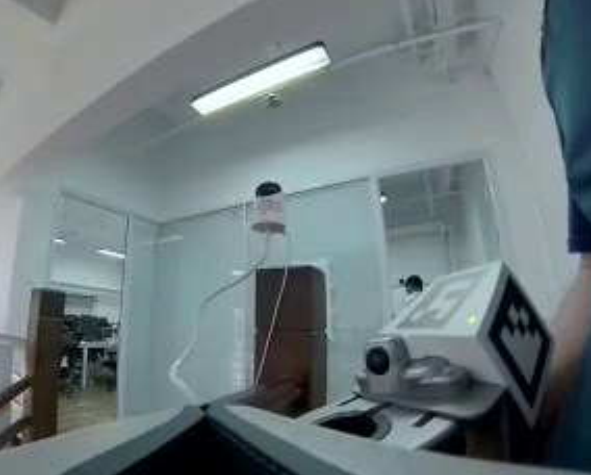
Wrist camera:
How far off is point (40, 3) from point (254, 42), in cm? 246.8cm
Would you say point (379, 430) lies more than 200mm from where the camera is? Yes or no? no
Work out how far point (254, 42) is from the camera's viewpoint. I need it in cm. 114.6cm
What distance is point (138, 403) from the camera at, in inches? 115.6in
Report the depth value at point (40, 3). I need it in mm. 1809mm
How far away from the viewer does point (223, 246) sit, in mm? 3173mm
